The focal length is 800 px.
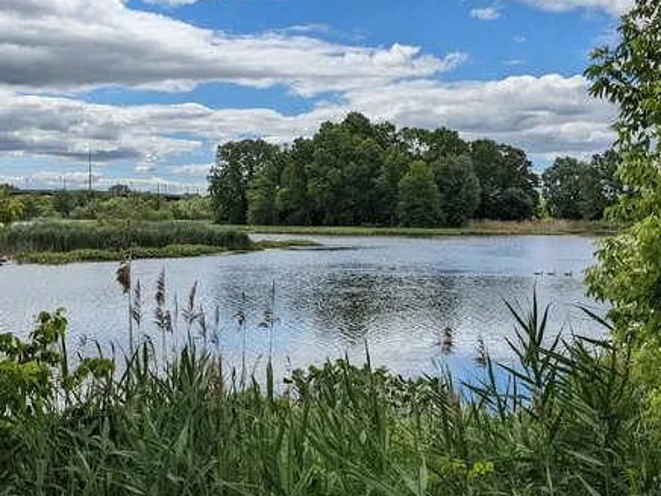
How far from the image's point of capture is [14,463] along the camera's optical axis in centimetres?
366

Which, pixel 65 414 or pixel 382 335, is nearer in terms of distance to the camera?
pixel 65 414

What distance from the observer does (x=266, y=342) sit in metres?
9.69

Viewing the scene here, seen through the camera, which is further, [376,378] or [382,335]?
[382,335]

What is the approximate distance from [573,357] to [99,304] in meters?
10.1

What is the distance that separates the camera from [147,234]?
27704 mm

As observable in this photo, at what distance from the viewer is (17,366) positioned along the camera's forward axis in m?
3.46

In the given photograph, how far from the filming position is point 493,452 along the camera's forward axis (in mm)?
3667

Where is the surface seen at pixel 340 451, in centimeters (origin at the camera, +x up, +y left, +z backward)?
(-90, -4, -363)

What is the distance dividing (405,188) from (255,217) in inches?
400

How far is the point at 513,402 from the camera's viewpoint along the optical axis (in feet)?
13.5

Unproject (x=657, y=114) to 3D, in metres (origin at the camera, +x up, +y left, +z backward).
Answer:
(0.53, -1.29, -3.15)

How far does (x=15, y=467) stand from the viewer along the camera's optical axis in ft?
11.9

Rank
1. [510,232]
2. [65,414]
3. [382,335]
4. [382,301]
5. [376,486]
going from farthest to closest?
1. [510,232]
2. [382,301]
3. [382,335]
4. [65,414]
5. [376,486]

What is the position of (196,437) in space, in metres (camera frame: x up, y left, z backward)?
(-0.87, 0.61, -3.74)

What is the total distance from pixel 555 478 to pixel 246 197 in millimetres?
53489

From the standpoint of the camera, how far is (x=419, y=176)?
167 feet

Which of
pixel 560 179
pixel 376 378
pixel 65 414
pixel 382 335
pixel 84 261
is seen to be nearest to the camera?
pixel 65 414

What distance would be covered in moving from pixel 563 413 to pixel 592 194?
35.4m

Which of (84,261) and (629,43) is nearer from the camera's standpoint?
(629,43)

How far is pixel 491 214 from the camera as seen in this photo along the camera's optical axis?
181ft

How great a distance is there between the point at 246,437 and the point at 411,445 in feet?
3.05

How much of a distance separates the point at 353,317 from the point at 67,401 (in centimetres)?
783
